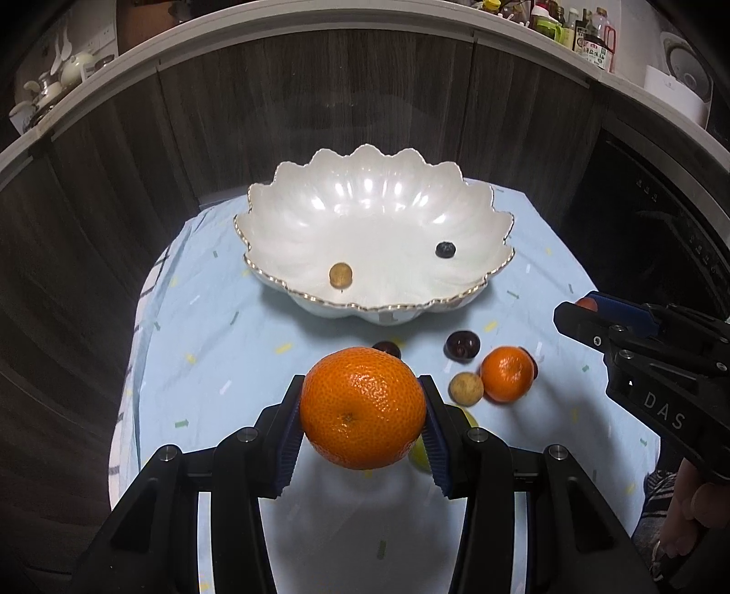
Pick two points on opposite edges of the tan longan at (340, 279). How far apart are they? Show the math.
True size ≈ 2.7 cm
Edges: (340, 262), (340, 290)
Apparent size = 290 - 262 = 28 px
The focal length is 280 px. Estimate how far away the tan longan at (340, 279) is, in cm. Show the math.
Depth = focal length × true size / apparent size = 280 × 2.7 / 28 = 27.0 cm
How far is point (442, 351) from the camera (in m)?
0.240
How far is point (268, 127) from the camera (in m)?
0.429
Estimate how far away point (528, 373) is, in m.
0.189
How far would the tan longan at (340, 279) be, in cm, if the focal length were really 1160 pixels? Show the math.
Depth = focal length × true size / apparent size = 1160 × 2.7 / 28 = 111.9 cm
